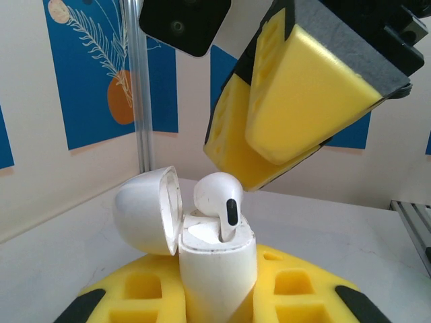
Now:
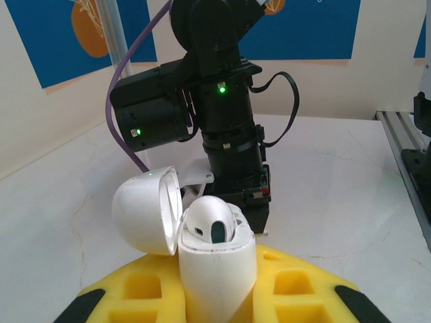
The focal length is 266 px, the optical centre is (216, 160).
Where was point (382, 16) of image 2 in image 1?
[393, 115]
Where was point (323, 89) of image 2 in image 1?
[337, 174]
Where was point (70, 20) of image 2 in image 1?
[106, 91]
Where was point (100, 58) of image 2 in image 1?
[126, 125]
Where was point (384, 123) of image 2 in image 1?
[401, 214]
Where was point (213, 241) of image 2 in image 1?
moved
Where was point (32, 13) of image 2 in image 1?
[76, 85]
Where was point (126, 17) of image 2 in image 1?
[156, 92]
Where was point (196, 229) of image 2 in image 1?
moved
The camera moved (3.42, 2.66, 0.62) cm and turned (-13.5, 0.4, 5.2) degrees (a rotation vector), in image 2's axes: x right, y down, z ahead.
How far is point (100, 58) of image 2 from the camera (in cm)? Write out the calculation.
Same point in image 1: (126, 125)
Lens distortion: small
Corrected for the turn = (126, 125) rotated by (13.5, -0.4, -5.2) degrees = (113, 67)
Disparity in x = 113 − 100 = 13 px
Pixels from centre = 113 − 216 = -103 px
Depth = (focal length × move right − pixels from centre × move ahead) / disparity = (266 × 3.42 − (-103) × 0.62) / 13 = (909.72 − (-63.86)) / 13 = 973.58 / 13 = 74.9 cm
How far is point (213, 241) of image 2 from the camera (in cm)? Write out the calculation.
Same point in image 1: it moved, so can't triangulate
Estimated depth ≈ 6.4 cm
